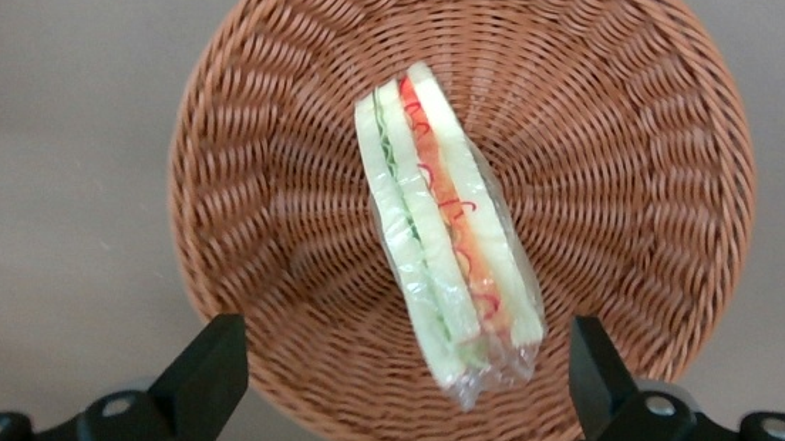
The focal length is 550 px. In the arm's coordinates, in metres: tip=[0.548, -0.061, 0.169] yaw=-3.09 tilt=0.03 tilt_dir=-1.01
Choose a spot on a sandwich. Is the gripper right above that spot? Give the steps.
Sandwich: at (442, 226)
Where the gripper would land: (426, 246)
Gap right in the image ≈ 0.007 m
Gap up in the image ≈ 0.008 m
Image right, in the arm's axes = (cos(yaw), sin(yaw)) = (cos(-3.09), sin(-3.09)) = (-0.999, -0.052)
Image up, in the arm's axes = (-sin(yaw), cos(yaw)) = (0.052, -0.999)
Move = gap right × image right + gap up × image up = 0.007 × (-0.999, -0.052) + 0.008 × (0.052, -0.999) = (-0.007, -0.008) m
New position = tip + move = (0.548, -0.061) + (-0.007, -0.008) = (0.541, -0.069) m
Length of the move = √((-0.007)² + (-0.008)²) = 0.011 m
Lined up (within 0.02 m)? 0.011 < 0.02, so yes
